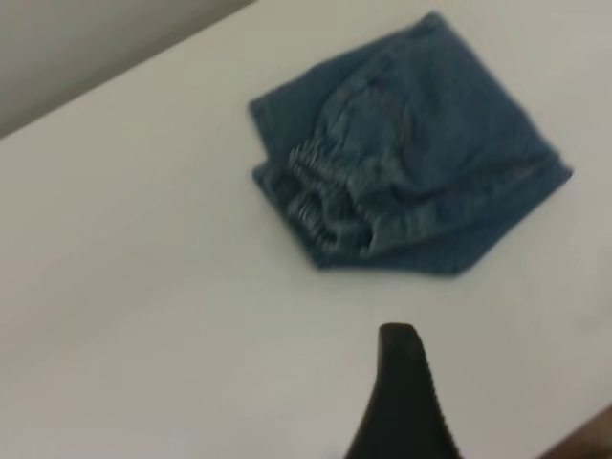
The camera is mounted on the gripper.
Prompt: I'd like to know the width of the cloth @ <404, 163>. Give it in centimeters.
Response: 27

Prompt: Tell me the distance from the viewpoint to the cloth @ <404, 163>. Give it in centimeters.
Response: 60

